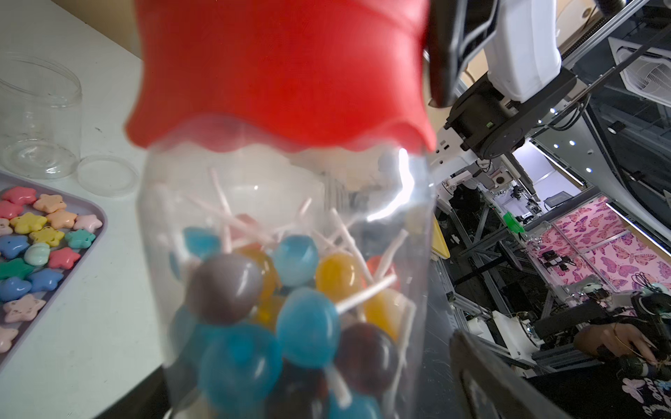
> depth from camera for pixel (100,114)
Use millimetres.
Close to 384 millimetres.
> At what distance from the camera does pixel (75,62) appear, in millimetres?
The camera is 410 millimetres from pixel (75,62).
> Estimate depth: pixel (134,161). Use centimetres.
Roughly 37.4 centimetres.
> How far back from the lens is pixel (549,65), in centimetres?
About 27.3 centimetres from the camera.
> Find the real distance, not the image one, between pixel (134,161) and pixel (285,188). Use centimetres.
They're about 44.3 centimetres apart.
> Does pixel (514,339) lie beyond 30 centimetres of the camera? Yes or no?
Yes.
